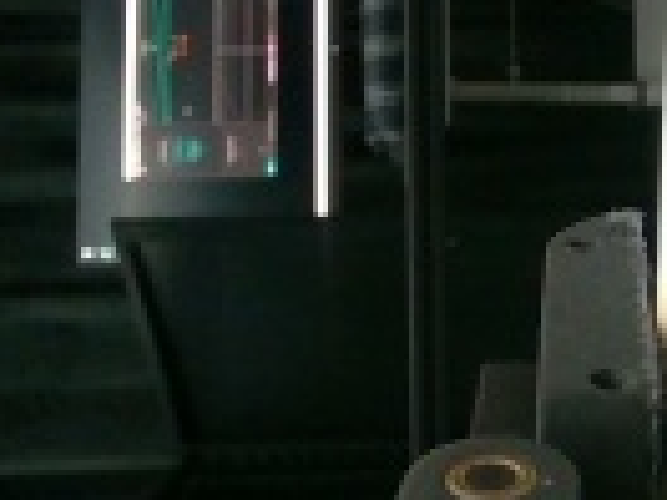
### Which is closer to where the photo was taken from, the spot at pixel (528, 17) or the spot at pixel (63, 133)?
It's the spot at pixel (528, 17).

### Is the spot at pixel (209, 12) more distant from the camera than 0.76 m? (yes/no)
yes

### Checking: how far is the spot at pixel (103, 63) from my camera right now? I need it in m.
1.91 m or so.

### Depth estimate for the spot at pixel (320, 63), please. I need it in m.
1.84 m from the camera.

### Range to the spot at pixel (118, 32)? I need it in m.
Roughly 1.90 m from the viewpoint.

